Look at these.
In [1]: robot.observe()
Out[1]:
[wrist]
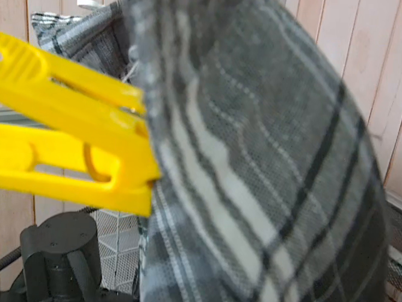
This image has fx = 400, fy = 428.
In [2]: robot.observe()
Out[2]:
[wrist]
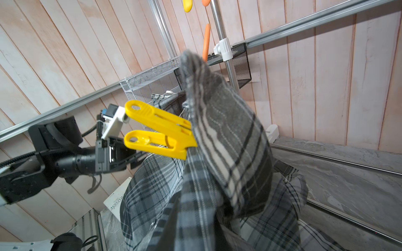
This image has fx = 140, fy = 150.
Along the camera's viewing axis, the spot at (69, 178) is 30 centimeters out.
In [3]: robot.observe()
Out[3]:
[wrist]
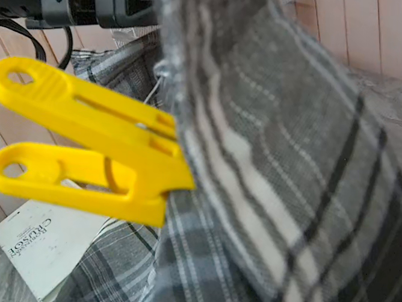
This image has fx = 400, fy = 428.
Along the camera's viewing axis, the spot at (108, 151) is 9 centimeters out.
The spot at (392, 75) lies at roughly 73 centimeters from the camera.
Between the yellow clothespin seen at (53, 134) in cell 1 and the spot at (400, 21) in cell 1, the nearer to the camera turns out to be the yellow clothespin seen at (53, 134) in cell 1.
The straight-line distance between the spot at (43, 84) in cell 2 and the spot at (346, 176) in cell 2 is 104 centimeters.
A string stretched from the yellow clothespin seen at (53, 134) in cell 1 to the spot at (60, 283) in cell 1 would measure 30 centimeters.
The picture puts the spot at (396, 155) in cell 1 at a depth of 67 centimeters.
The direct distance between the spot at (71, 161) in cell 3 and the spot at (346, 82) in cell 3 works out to 7 centimeters.
